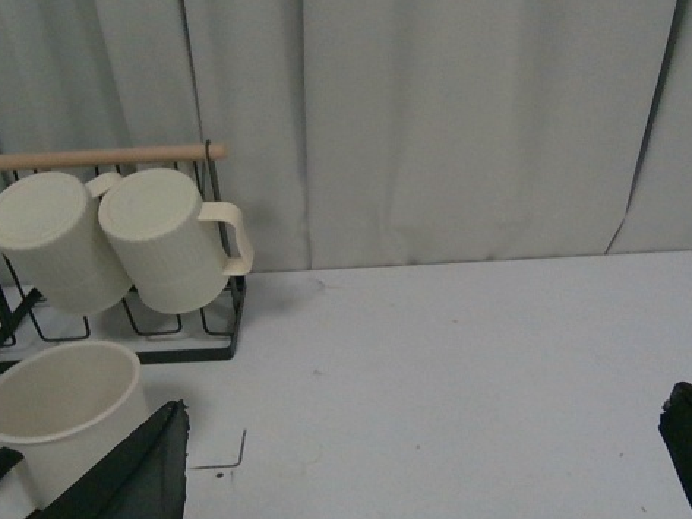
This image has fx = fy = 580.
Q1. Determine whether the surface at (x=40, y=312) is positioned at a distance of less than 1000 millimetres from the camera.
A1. Yep

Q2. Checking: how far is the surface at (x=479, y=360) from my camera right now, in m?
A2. It's 0.506 metres away.

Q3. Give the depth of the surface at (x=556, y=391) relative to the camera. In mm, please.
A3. That's 469 millimetres.

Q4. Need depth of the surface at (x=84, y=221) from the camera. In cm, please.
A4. Approximately 43.0 centimetres.

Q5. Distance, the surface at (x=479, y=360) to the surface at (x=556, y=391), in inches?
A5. Estimated: 2.7 inches.

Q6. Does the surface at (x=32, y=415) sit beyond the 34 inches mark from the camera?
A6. Nope

